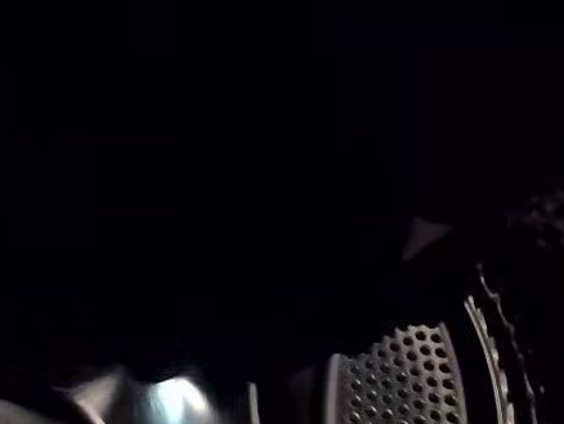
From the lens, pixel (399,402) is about 15 inches away.
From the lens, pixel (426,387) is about 15 inches away.
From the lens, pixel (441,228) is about 4 inches away.
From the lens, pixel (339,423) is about 15 inches away.
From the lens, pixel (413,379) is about 15 inches away.
